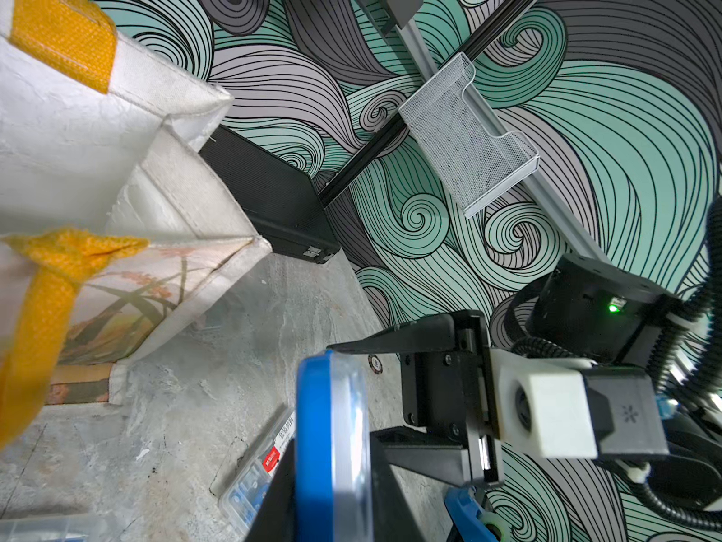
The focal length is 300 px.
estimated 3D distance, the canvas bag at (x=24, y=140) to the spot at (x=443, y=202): 69.0 centimetres
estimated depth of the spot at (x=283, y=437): 33.7 centimetres
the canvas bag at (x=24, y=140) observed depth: 15.0 centimetres
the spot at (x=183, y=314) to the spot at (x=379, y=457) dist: 16.0 centimetres
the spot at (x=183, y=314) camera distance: 18.6 centimetres
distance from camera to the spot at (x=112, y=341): 18.5 centimetres
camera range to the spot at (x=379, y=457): 8.4 centimetres
